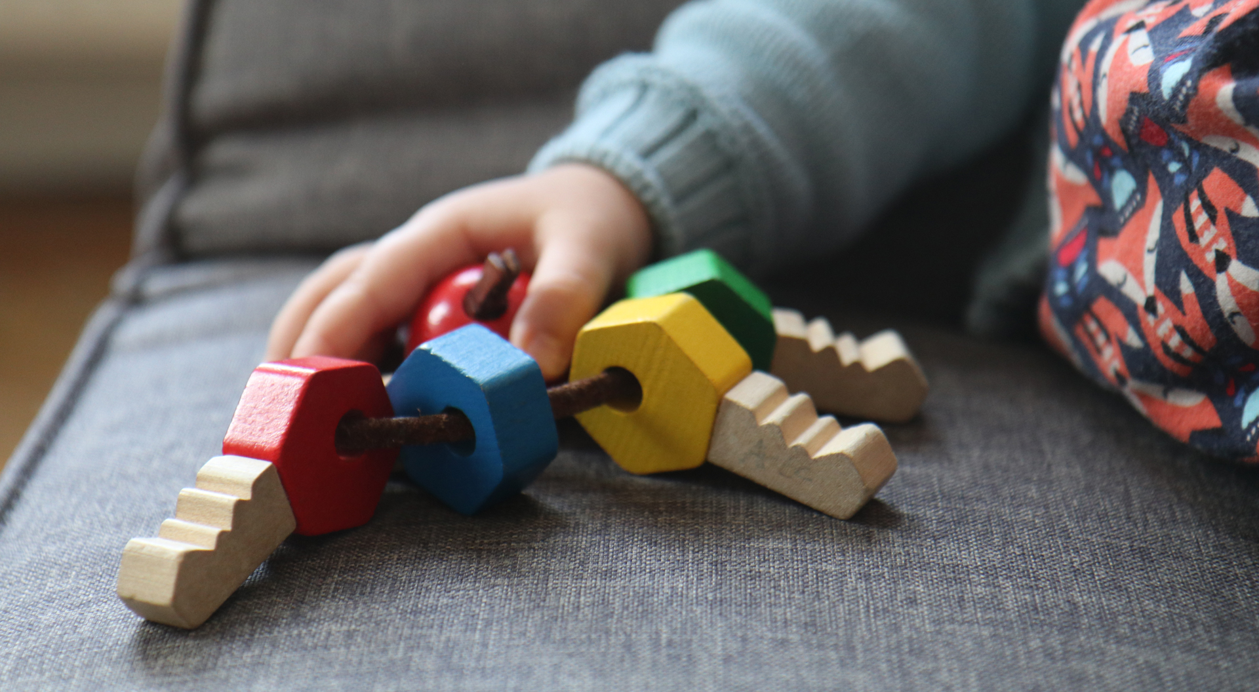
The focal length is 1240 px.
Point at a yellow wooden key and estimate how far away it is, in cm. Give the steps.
Location: (662, 377)
Edge pixels: (650, 472), (669, 293)
Size in the image = √((669 − 650)² + (472 − 293)²) = 180 px
Actual size ≈ 3.6 cm
Distance from the camera = focal length × actual size / size in the image = 1240 × 3.6 / 180 = 24.8 cm
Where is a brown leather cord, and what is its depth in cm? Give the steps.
Location: (462, 428)
Edge pixels: (336, 443), (641, 388)
Size in the image = √((641 − 336)² + (443 − 388)²) = 310 px
Actual size ≈ 5.8 cm
Distance from the camera = focal length × actual size / size in the image = 1240 × 5.8 / 310 = 23.2 cm
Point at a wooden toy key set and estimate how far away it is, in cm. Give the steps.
Location: (507, 414)
Edge pixels: (124, 552), (904, 345)
Size in the image = √((904 − 124)² + (552 − 345)²) = 807 px
Actual size ≈ 15.4 cm
Distance from the camera = focal length × actual size / size in the image = 1240 × 15.4 / 807 = 23.7 cm
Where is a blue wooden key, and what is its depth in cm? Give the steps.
Location: (488, 410)
Edge pixels: (454, 332), (499, 501)
Size in the image = √((499 − 454)² + (501 − 332)²) = 175 px
Actual size ≈ 3.3 cm
Distance from the camera = focal length × actual size / size in the image = 1240 × 3.3 / 175 = 23.4 cm
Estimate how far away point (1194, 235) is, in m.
0.233
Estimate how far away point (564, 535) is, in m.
0.232
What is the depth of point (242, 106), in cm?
40.1
